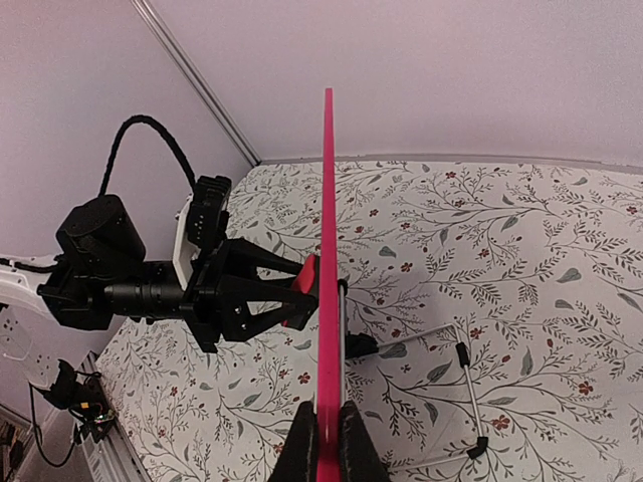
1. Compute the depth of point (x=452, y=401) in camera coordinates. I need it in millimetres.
304mm
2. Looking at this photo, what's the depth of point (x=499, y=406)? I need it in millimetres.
275mm
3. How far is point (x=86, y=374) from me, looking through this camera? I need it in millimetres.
619mm
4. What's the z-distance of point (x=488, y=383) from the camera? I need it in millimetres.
297mm
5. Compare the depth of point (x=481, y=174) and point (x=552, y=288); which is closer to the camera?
Point (x=552, y=288)
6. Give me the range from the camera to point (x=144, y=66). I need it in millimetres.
736mm
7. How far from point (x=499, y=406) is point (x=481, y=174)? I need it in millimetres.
361mm
